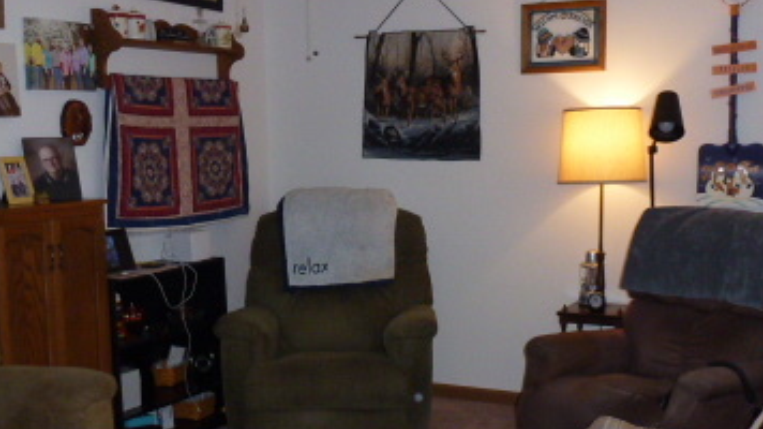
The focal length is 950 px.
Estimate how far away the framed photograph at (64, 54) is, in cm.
394.5
